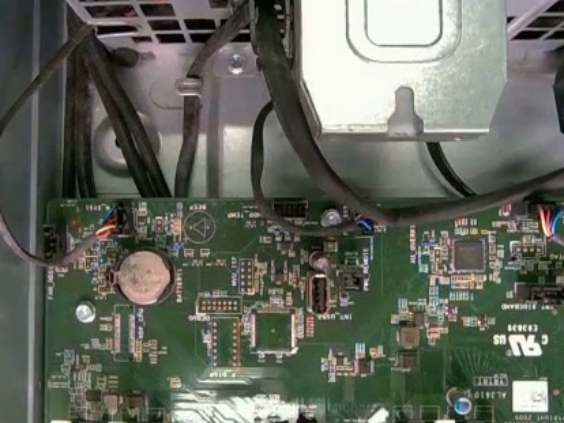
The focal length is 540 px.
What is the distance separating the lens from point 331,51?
12.7 centimetres

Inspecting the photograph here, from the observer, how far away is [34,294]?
0.651ft

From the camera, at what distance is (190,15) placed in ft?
0.62

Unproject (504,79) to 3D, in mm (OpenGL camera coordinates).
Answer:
(52, 31, -128)

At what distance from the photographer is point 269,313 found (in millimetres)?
205

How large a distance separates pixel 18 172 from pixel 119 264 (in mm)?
49

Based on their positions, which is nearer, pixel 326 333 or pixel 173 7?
pixel 173 7

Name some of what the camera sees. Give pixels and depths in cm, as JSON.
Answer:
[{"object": "metal drive cage", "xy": [399, 4], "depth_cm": 12.8}]

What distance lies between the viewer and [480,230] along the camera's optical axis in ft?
0.69

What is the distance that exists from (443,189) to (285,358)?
3.65 inches

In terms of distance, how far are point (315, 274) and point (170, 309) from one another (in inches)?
2.23

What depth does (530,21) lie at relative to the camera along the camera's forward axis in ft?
0.65

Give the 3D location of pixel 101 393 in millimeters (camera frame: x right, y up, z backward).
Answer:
(-69, -70, -202)

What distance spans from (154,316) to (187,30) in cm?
10.9

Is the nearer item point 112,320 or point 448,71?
point 448,71

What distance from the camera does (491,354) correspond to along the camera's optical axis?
207 millimetres

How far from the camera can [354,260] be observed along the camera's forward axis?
20.7 centimetres
